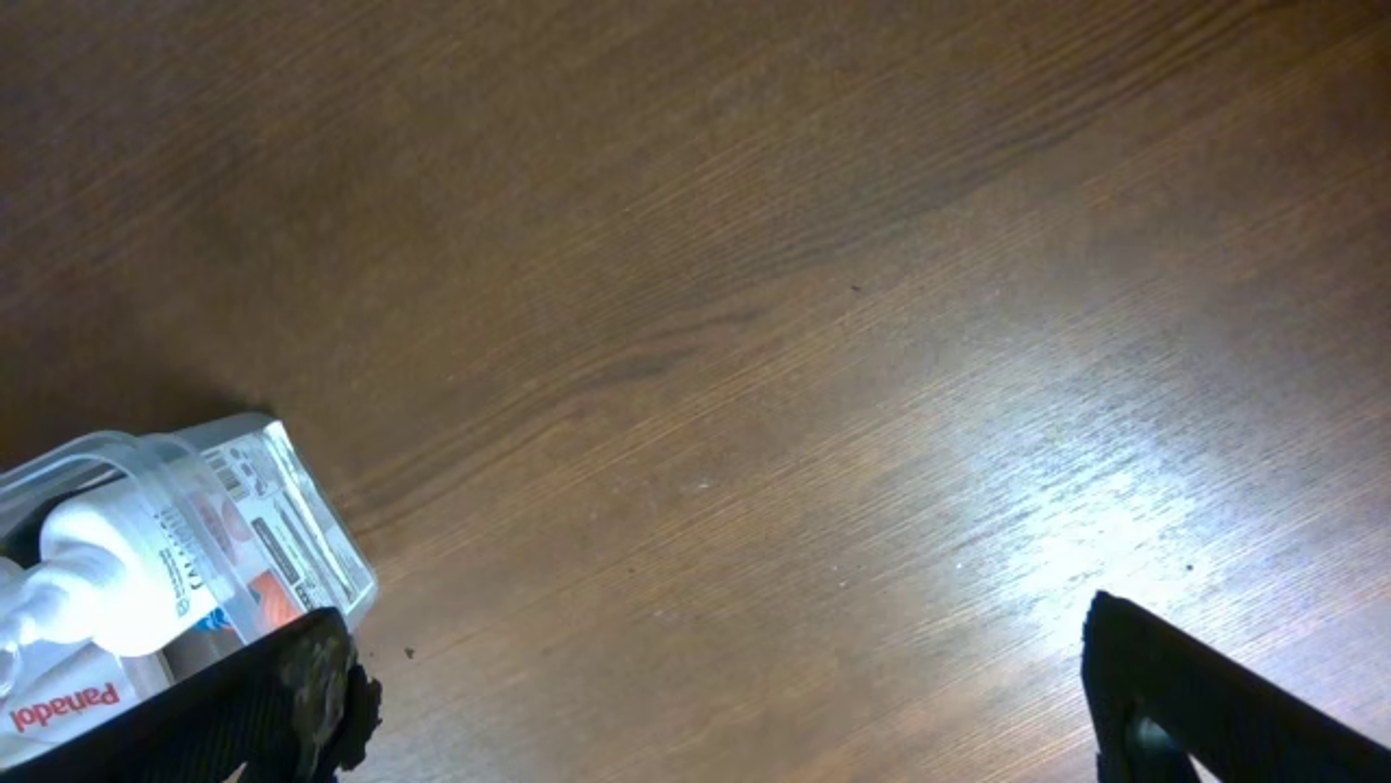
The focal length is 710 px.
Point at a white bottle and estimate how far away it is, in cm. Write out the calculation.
Location: (114, 590)
Edge pixels: (107, 648), (113, 483)
Span in the image = √((113 - 107)² + (648 - 483)²) = 165 px
True span ≈ 6.0 cm
Depth = focal length × true span / span in the image = 710 × 6.0 / 165 = 25.8 cm
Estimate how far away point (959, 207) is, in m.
0.321
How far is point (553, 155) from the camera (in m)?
0.316
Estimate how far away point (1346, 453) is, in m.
0.342
